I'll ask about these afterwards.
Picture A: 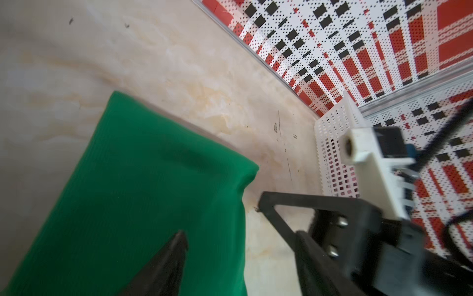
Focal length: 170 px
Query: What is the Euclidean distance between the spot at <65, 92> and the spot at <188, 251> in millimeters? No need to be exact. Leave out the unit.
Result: 154
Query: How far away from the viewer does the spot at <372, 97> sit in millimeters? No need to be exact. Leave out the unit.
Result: 564
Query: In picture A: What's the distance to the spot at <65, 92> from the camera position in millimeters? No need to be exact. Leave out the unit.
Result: 128
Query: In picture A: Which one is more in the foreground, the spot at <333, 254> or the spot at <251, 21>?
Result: spot at <333, 254>
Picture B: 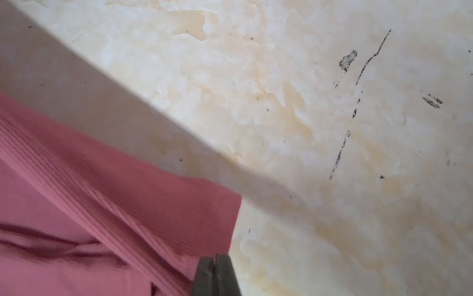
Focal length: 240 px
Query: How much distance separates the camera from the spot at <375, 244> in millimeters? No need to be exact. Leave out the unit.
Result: 188
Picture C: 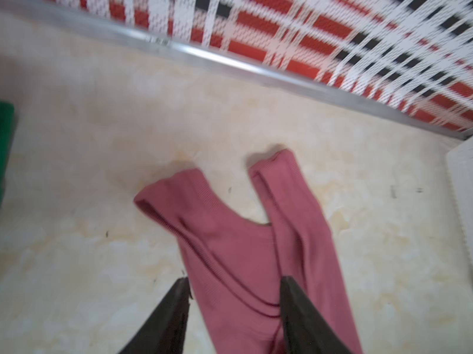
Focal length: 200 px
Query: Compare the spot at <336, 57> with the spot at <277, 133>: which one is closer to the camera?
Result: spot at <277, 133>
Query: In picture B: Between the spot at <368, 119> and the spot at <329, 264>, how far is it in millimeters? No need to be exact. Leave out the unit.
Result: 112
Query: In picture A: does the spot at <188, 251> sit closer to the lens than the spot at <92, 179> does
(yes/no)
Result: No
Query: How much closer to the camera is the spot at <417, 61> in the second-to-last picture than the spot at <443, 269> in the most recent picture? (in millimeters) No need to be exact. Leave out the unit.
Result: 108
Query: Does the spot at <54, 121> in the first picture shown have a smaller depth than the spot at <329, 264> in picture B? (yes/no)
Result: Yes
